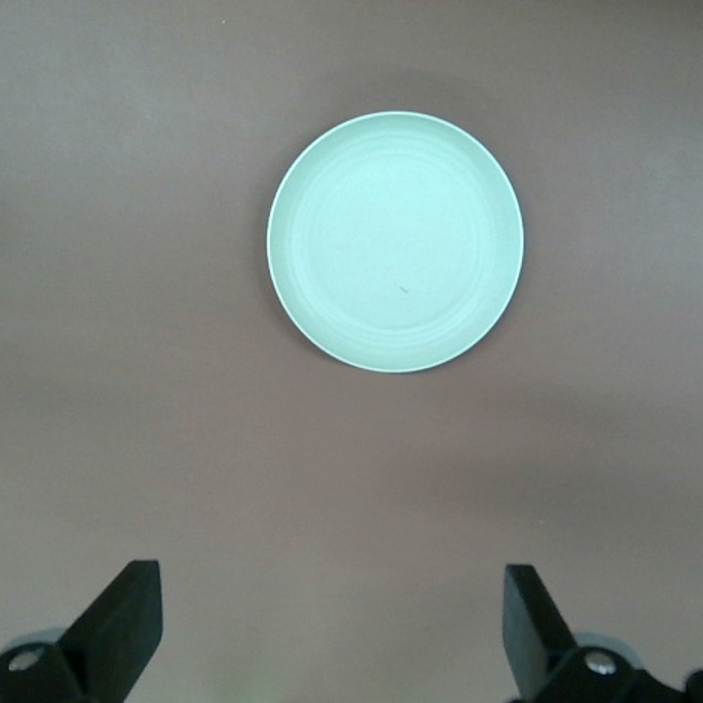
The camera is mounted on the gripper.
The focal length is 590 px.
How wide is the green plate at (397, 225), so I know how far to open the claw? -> 22.7 centimetres
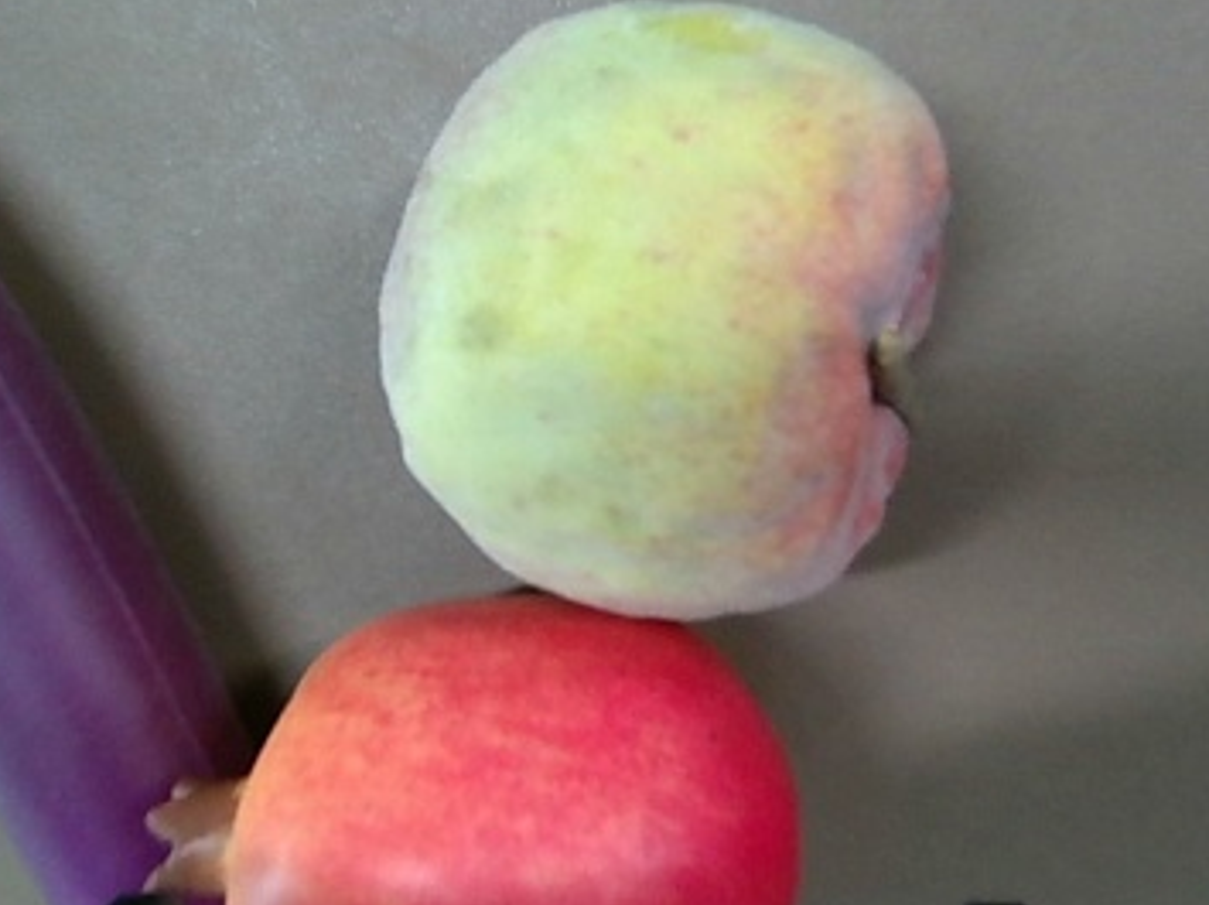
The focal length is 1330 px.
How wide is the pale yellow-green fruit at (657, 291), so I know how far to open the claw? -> 5.7 centimetres
